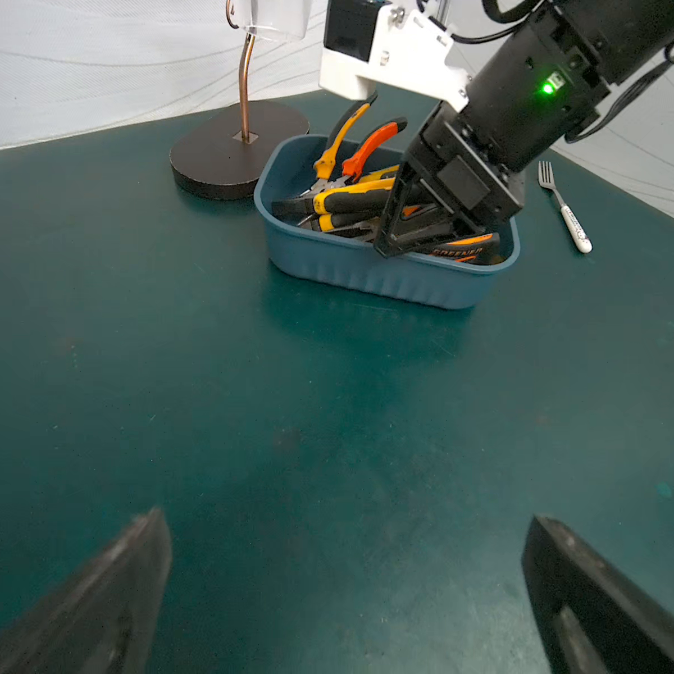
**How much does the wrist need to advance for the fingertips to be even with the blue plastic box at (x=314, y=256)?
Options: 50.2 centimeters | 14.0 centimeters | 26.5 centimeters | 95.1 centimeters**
26.5 centimeters

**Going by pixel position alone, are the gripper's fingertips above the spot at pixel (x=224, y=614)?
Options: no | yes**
yes

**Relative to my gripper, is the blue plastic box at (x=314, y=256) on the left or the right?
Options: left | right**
left

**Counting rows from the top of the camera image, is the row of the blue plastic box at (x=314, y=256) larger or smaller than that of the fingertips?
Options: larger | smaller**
smaller

